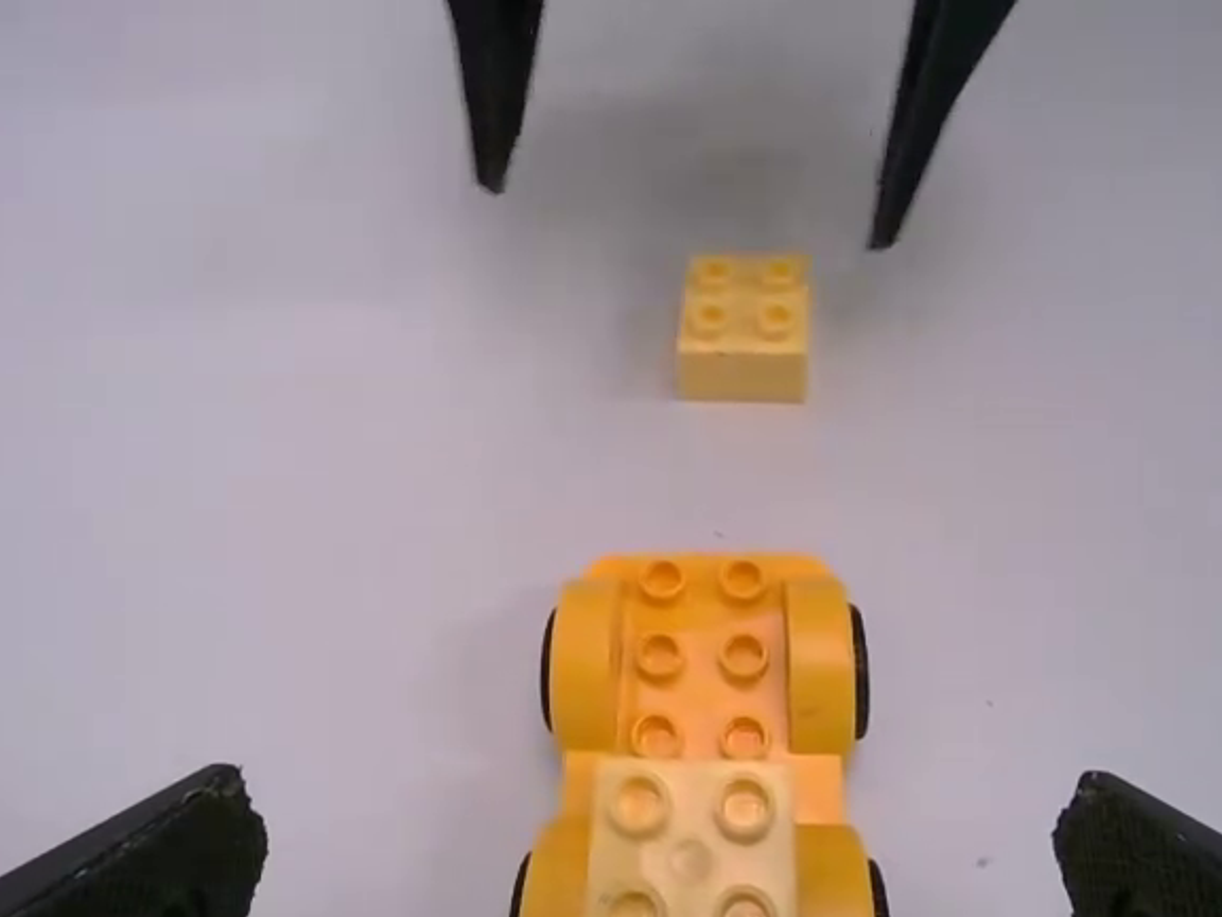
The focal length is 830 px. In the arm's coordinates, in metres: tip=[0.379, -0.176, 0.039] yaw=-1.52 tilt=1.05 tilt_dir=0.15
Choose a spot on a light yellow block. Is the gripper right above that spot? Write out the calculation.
Light yellow block: at (690, 867)
Going straight down, the gripper lands at: (696, 874)
Error right in the image ≈ -0.001 m
Error up in the image ≈ 0.001 m
Image right, in the arm's axes = (cos(yaw), sin(yaw)) = (cos(-1.52), sin(-1.52)) = (0.051, -0.999)
Image up, in the arm's axes = (-sin(yaw), cos(yaw)) = (0.999, 0.051)
Move = error right · image right + error up · image up = -0.001 · (0.051, -0.999) + 0.001 · (0.999, 0.051) = (0.001, 0.001) m
New position = tip + move = (0.379, -0.176) + (0.001, 0.001) = (0.380, -0.175) m
Distance to move = √(0.001² + 0.001²) = 0.001 m
Lined up (within 0.02 m)? 0.001 < 0.02, so yes
